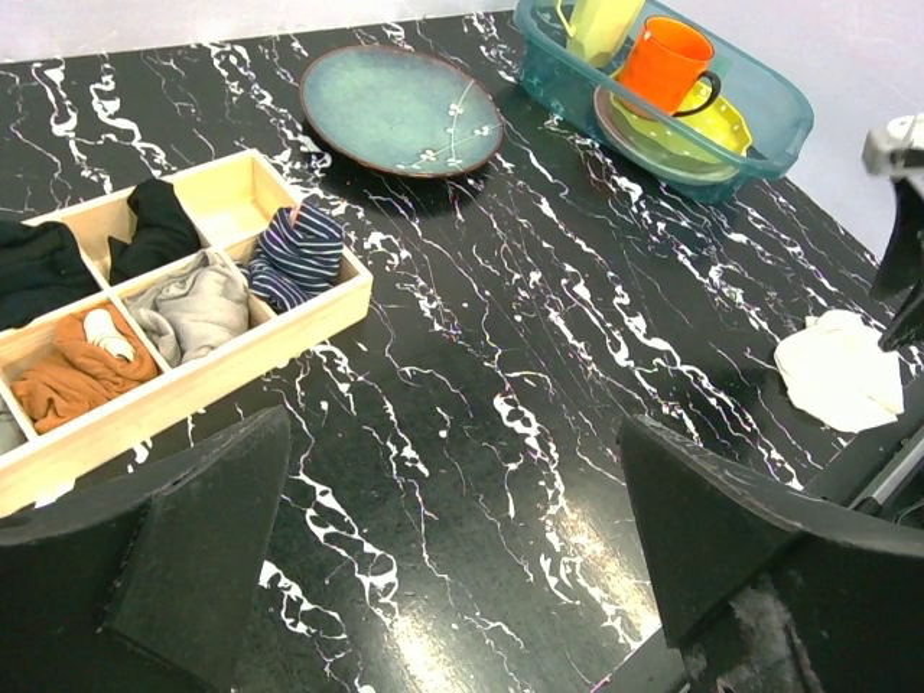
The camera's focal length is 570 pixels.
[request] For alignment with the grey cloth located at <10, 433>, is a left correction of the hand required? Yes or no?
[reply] yes
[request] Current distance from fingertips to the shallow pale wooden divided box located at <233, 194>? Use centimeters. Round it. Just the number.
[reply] 41
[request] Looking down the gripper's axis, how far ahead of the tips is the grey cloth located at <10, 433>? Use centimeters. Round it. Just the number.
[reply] 9
